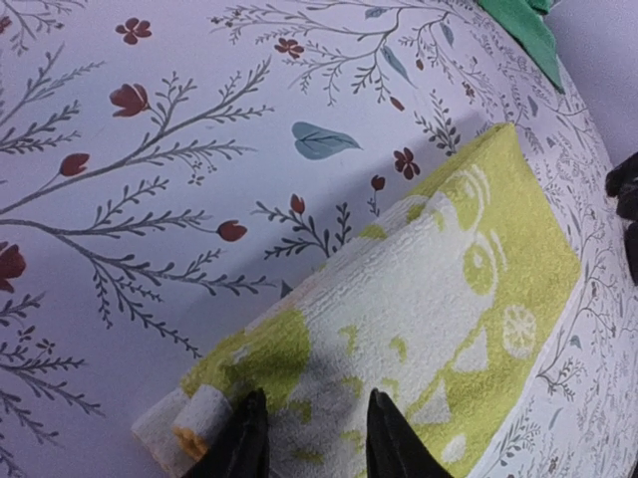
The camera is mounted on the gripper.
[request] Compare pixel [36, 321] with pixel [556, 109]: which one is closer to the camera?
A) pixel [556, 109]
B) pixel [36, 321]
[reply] B
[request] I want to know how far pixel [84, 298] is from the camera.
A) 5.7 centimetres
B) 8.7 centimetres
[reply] B
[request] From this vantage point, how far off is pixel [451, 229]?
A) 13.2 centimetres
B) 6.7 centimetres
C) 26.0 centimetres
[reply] A
